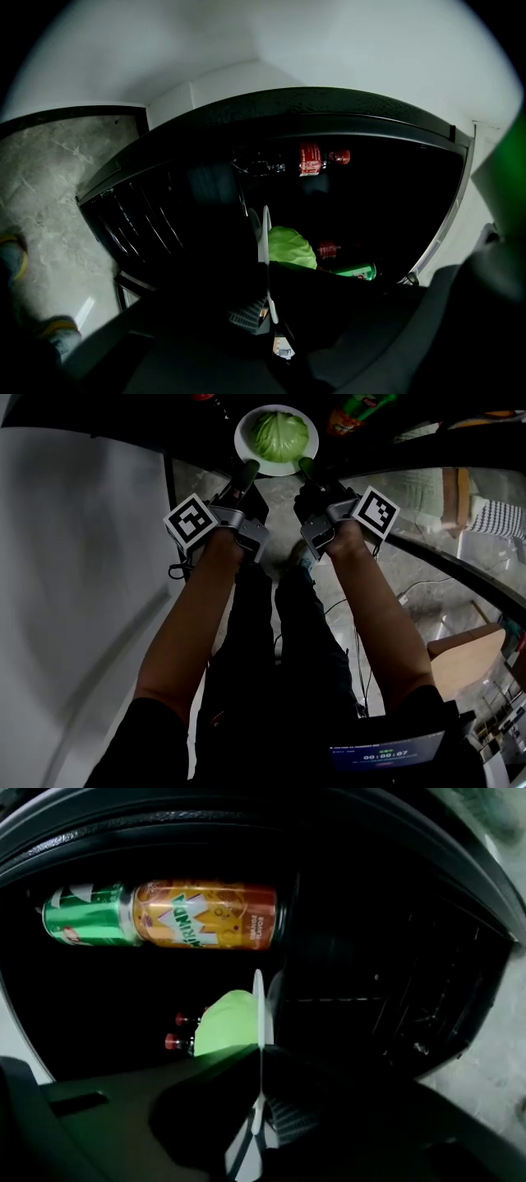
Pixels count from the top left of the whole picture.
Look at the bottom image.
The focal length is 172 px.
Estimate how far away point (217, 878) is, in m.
0.105
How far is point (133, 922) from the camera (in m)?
0.104
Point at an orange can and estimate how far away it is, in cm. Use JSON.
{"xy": [205, 914], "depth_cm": 10.5}
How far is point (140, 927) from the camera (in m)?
0.106
